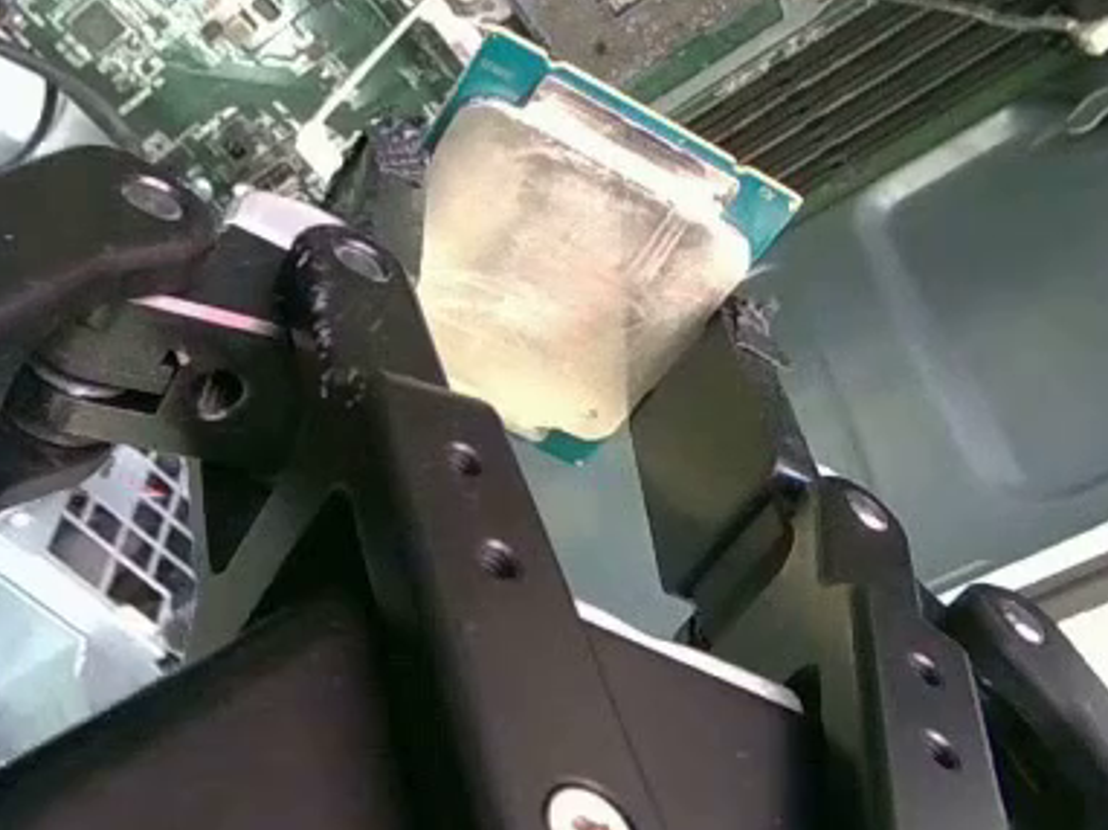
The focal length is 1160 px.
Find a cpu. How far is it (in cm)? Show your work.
Position in the image: (584, 277)
Endpoints: (421, 178), (698, 336)
Span in the image = √((698 - 421)² + (336 - 178)²) = 319 px
True span ≈ 4.2 cm
Distance = focal length × true span / span in the image = 1160 × 4.2 / 319 = 15.3 cm
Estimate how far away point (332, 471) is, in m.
0.091
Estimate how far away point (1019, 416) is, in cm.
24.3
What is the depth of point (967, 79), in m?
0.306
